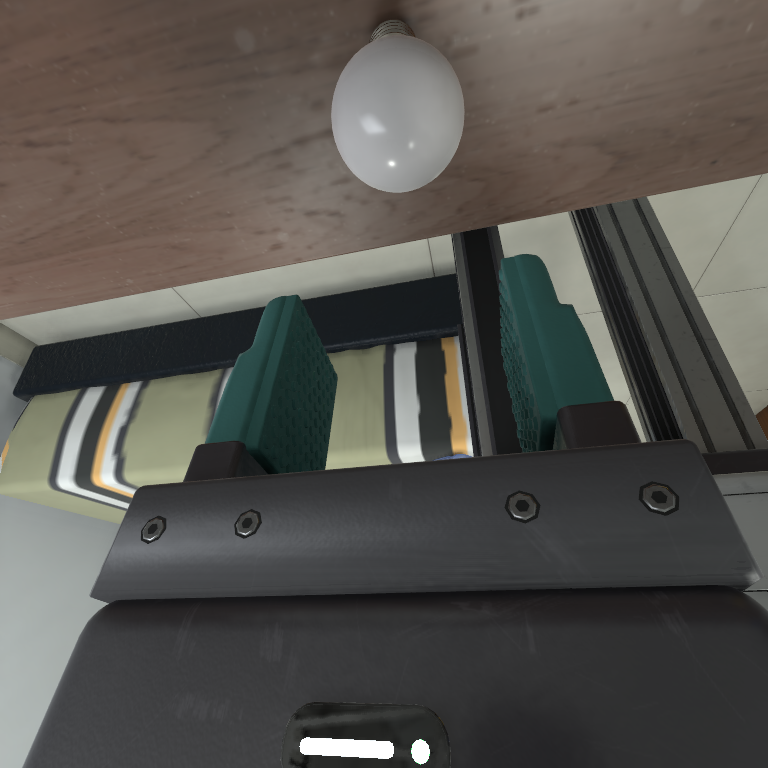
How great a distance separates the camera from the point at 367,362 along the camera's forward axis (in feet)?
4.21

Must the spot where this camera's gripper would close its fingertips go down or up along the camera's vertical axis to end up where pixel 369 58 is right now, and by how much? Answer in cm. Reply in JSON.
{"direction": "up", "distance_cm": 10.8}

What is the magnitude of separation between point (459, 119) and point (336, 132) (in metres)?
0.05

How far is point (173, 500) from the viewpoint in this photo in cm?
7.5

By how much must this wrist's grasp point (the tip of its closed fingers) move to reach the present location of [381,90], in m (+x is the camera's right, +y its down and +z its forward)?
(-0.008, -0.094, 0.031)

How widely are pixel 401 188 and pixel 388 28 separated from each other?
8.8 cm

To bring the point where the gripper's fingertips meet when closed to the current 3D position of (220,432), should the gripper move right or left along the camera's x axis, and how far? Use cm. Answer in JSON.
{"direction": "left", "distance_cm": 4.3}

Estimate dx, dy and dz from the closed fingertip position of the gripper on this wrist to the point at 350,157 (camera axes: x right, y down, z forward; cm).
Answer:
(-2.2, -8.0, 5.2)

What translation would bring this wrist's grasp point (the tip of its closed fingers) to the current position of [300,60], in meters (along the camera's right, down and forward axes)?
(-0.053, -0.160, 0.102)

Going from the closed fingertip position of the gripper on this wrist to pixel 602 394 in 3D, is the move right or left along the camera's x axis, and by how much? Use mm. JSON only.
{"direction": "right", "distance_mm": 33}

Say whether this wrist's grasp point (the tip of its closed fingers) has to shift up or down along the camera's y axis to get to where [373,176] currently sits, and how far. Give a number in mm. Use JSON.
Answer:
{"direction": "up", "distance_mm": 73}

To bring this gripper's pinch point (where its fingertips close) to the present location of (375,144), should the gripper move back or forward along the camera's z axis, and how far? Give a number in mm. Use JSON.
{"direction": "forward", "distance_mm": 41}

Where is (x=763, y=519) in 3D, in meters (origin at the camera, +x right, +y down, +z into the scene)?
(0.247, 0.088, 0.274)

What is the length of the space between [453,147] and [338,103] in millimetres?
51

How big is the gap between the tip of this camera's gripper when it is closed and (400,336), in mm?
1157

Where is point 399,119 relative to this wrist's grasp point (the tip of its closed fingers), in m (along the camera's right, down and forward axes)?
(-0.001, -0.085, 0.034)

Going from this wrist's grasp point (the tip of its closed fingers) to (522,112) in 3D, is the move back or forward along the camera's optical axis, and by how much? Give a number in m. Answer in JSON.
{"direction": "forward", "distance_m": 0.127}

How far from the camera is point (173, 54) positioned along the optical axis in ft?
0.75

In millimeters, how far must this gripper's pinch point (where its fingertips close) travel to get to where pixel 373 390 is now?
1092

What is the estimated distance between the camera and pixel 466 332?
64.9 centimetres
